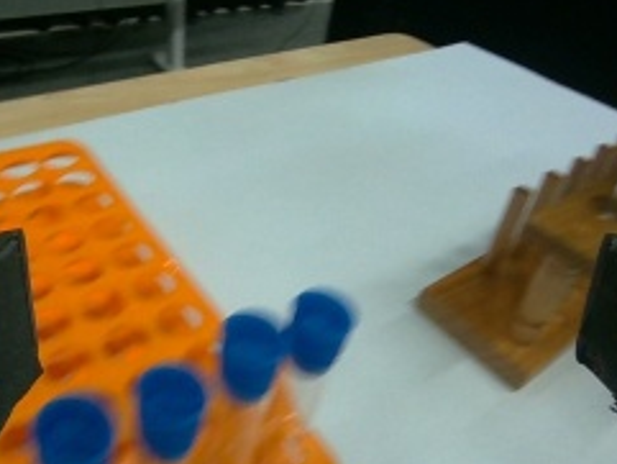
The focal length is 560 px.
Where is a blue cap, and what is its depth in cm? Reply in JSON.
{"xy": [172, 396], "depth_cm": 11.9}
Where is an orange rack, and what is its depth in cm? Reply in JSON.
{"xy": [126, 316], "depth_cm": 22.3}
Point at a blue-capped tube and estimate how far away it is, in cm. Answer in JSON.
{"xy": [252, 352], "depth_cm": 12.6}
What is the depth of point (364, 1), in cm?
149.4
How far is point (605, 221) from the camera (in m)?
0.25
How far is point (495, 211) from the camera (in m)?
0.40
